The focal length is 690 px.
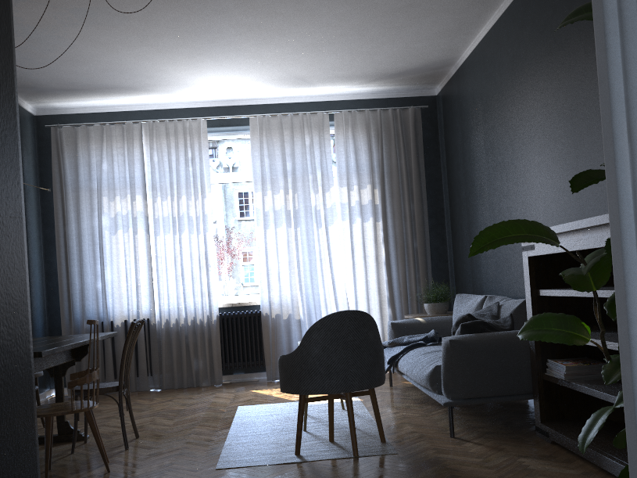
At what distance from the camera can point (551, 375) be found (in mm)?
3746

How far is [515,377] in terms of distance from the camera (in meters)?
4.02

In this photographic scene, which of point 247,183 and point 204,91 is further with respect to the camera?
point 247,183

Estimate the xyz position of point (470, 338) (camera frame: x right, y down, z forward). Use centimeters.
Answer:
(90, 59, 407)

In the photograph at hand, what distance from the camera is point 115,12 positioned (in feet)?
16.6

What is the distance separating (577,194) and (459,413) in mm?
1691

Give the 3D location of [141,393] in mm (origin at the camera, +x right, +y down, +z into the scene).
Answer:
(-1791, 1555, 6971)

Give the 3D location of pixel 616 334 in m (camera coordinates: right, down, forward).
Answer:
(1.47, 0.47, 3.37)

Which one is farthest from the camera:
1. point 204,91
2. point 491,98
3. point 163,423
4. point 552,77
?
point 204,91

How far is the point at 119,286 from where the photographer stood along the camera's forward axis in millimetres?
7167

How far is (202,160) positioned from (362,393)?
3909mm

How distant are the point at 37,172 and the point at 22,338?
6074 millimetres

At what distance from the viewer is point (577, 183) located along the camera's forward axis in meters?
2.06

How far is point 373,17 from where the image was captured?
17.9 ft

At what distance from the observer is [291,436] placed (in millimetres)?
4405

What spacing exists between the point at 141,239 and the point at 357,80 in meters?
2.76

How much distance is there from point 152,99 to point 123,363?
3.64 metres

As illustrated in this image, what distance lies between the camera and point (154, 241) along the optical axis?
720 cm

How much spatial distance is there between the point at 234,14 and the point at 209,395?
339cm

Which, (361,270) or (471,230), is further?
(361,270)

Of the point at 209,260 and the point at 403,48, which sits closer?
the point at 403,48

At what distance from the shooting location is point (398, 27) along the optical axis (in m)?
5.70

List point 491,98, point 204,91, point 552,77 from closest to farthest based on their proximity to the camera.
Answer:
1. point 552,77
2. point 491,98
3. point 204,91
